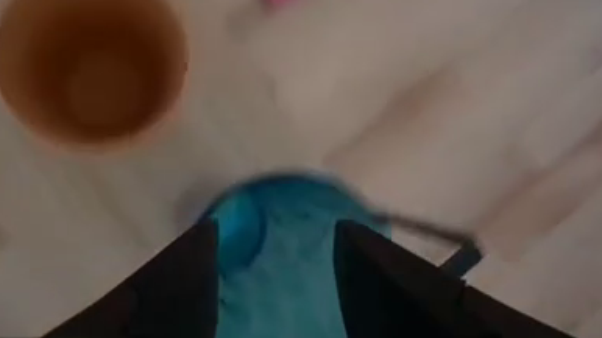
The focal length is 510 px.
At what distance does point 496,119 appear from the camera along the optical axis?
18.67 inches

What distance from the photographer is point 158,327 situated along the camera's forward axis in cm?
6.1

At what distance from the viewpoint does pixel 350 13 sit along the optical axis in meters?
0.425

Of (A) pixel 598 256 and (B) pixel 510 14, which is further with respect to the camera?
(A) pixel 598 256

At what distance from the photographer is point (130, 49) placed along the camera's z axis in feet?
1.037

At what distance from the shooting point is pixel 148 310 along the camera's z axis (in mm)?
64

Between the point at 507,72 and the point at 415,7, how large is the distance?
0.105 metres

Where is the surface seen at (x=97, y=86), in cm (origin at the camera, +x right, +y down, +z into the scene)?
(-13.5, -5.5, 31.9)

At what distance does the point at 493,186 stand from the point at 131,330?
18.02 inches

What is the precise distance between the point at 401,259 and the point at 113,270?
28.4 centimetres

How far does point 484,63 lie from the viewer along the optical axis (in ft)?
1.536

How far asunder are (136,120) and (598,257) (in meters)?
0.447

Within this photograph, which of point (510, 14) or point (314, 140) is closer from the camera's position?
point (314, 140)

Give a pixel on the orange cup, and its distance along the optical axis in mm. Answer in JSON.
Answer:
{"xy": [89, 53], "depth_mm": 314}

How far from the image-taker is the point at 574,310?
20.06 inches

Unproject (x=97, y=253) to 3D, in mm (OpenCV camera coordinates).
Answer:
(-136, 56, 323)

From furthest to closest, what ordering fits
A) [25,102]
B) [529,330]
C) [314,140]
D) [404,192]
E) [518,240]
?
[518,240] → [404,192] → [314,140] → [25,102] → [529,330]

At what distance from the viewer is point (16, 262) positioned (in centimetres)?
34.3
